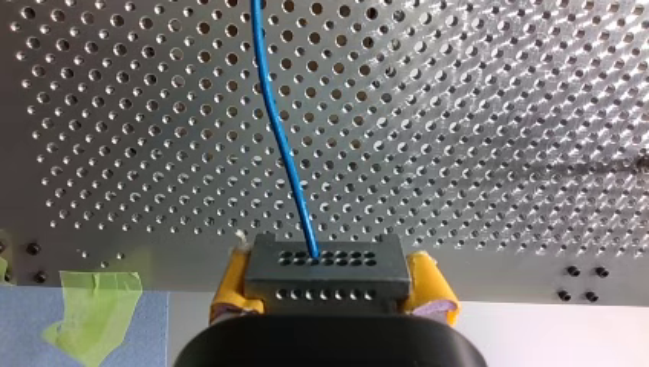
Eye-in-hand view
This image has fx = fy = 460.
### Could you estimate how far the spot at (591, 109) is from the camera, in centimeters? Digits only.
38.0

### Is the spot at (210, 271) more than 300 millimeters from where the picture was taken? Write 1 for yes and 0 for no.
1

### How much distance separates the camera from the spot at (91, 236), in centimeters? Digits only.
40.5

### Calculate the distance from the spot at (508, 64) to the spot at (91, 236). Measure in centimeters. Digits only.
37.7

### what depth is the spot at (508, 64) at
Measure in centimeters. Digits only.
36.1

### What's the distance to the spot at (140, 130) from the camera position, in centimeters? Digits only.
36.5

